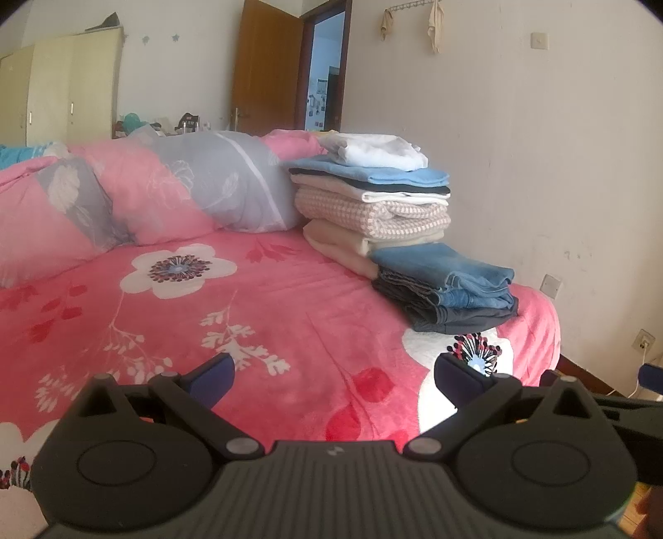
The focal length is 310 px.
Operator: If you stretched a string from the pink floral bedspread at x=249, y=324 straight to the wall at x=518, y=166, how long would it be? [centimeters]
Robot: about 131.6 cm
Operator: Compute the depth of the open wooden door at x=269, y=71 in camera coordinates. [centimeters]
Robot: about 216.1 cm
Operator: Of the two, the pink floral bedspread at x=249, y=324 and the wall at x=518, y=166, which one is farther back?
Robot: the wall
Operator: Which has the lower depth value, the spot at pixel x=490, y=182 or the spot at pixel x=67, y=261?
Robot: the spot at pixel x=67, y=261
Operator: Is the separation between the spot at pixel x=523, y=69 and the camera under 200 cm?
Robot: yes
